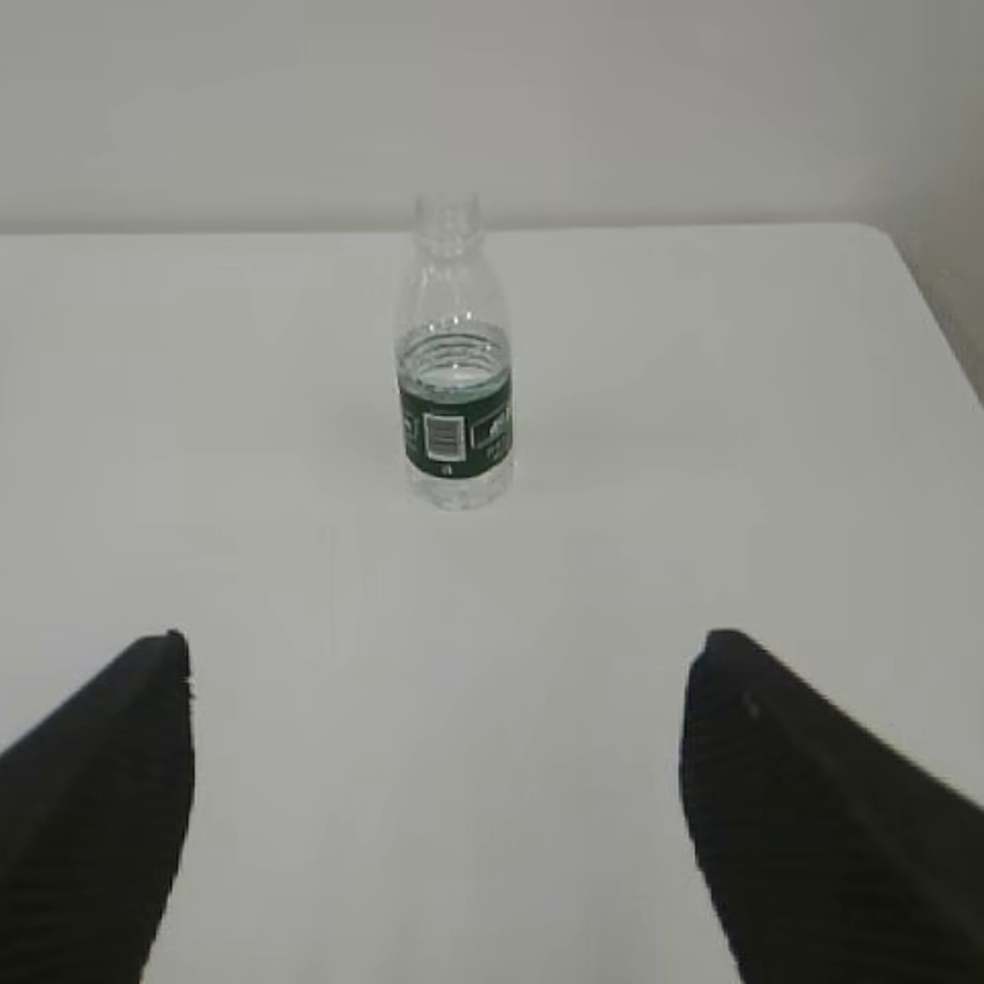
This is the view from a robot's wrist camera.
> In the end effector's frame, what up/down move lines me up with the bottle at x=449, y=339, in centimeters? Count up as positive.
-7.5
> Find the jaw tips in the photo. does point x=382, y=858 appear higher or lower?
lower
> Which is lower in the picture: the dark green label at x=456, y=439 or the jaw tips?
the jaw tips
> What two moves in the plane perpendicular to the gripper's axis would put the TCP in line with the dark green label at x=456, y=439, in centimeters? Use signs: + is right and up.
[2.0, -13.4]
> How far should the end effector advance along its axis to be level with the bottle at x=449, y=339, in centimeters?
36.3
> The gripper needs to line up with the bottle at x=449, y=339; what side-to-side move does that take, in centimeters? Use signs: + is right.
1.7
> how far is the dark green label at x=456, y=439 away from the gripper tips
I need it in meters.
0.399
